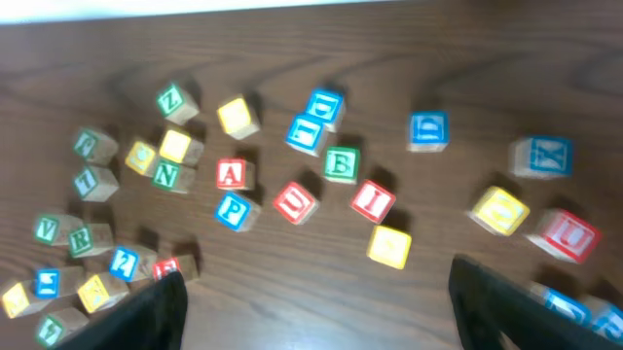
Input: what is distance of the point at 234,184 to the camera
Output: 31.8 centimetres.
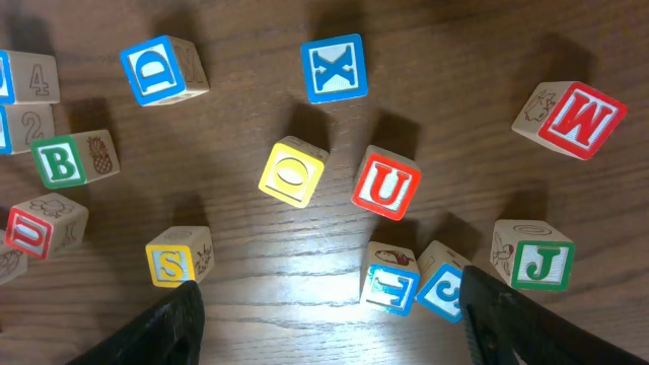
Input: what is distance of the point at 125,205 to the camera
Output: 23.3 centimetres.
